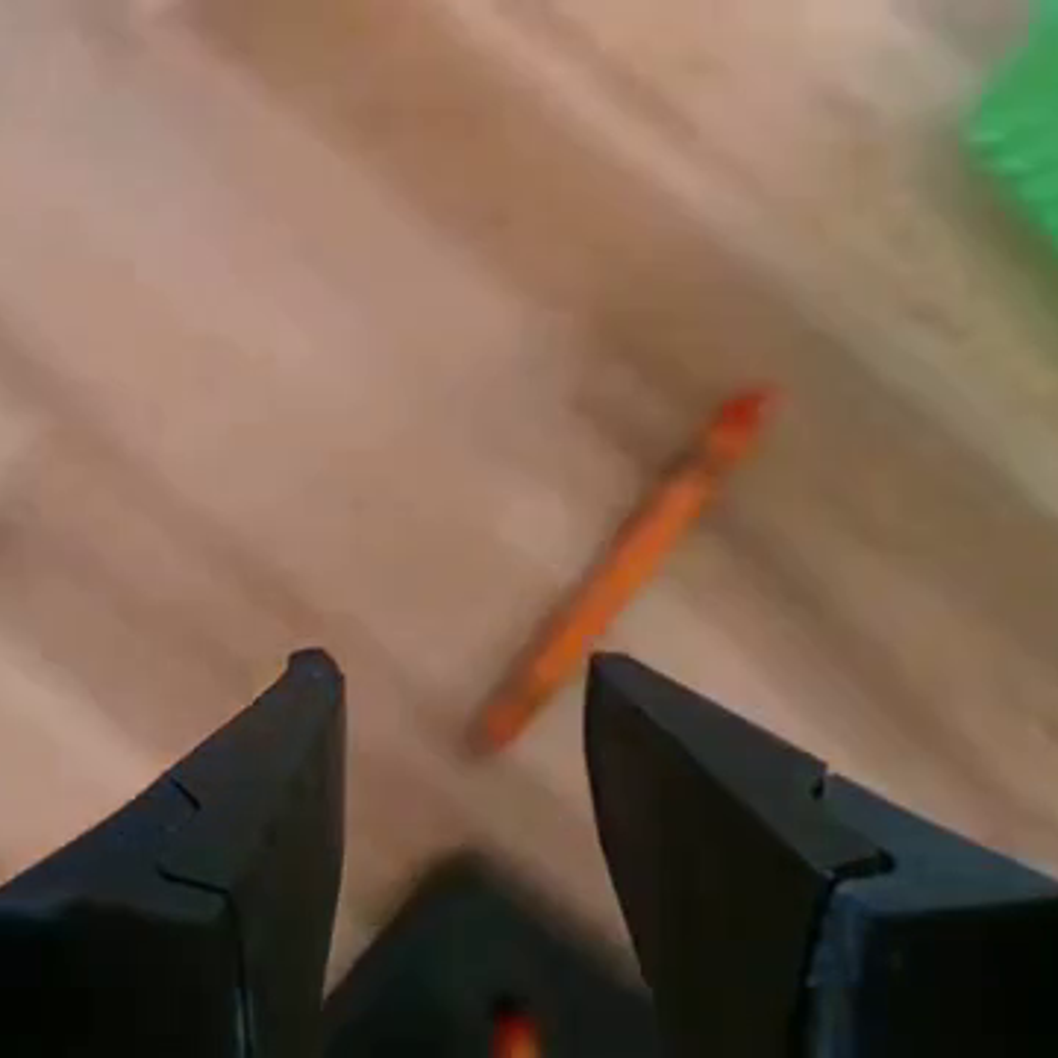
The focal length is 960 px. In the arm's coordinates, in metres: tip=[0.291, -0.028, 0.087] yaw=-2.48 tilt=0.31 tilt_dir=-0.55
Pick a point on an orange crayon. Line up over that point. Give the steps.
Orange crayon: pixel (624, 568)
Where the gripper would land: (489, 581)
Gap right in the picture: about 0.028 m
Gap up in the picture: about 0.003 m
Picture right, in the arm's axes = (cos(yaw), sin(yaw)) = (cos(-2.48), sin(-2.48)) = (-0.789, -0.614)
Picture up, in the arm's axes = (-sin(yaw), cos(yaw)) = (0.614, -0.789)
Move = gap right * picture right + gap up * picture up = 0.028 * (-0.789, -0.614) + 0.003 * (0.614, -0.789) = (-0.020, -0.020) m
Target = tip + move = (0.291, -0.028) + (-0.020, -0.020) = (0.271, -0.048) m
Length of the move = sqrt((-0.020)^2 + (-0.020)^2) = 0.028 m
Already lined up (within 0.02 m)? 0.028 >= 0.02, so no
